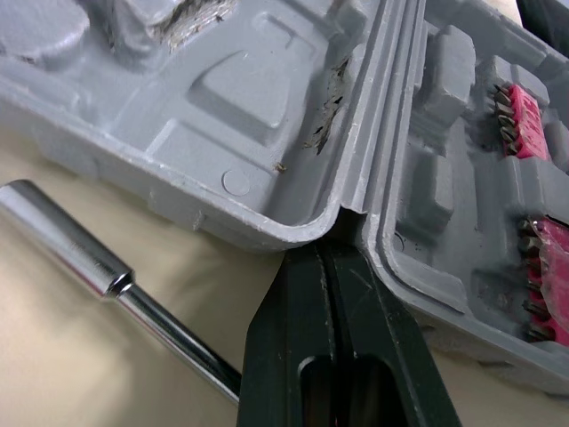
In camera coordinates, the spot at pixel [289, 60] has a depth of 12.9 cm.
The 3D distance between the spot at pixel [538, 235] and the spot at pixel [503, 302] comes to 2.5 cm.
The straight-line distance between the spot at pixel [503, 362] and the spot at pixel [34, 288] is 11.3 cm.
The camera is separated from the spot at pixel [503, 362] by 8.9 cm.
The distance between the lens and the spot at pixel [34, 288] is 7.4 cm.
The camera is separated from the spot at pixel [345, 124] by 9.6 cm.
